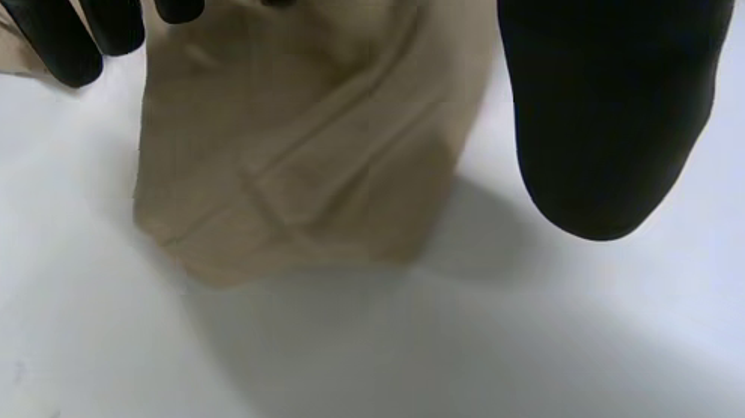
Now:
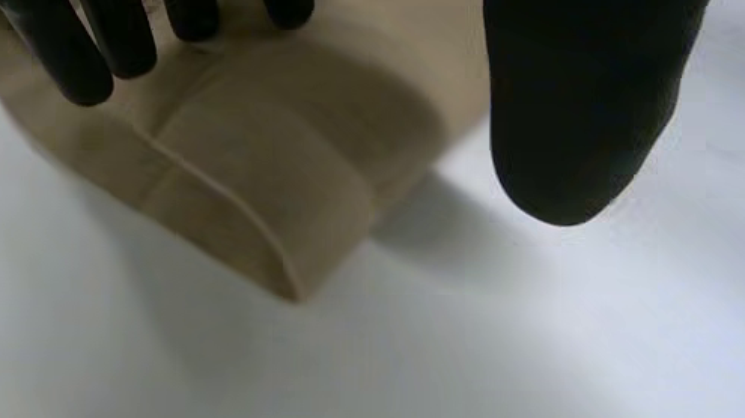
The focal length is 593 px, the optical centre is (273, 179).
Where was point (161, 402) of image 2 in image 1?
out of view
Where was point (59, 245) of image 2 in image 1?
[412, 304]
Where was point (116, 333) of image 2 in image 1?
[531, 408]
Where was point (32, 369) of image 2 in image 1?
out of view
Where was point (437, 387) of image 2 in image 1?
out of view
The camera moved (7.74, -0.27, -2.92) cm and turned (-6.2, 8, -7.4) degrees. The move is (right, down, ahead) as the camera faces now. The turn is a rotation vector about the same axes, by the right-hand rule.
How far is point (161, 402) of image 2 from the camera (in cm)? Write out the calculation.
In image 1: out of view, so can't triangulate
Estimated depth ≈ 16.0 cm
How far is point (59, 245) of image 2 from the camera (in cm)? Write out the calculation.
In image 1: (412, 304)
Lens distortion: small
Without the rotation = (412, 304) rotated by (6.2, -8, 7.4) degrees = (313, 247)
Parallax in x = 313 − 59 = 254 px
Pixels from centre = 313 − 273 = 40 px
Depth = (focal length × move right − pixels from centre × move ahead) ÷ parallax = (593 × 7.74 − 40 × (-2.92)) ÷ 254 = (4589.82 − (-116.8)) ÷ 254 = 4706.62 ÷ 254 = 18.5 cm
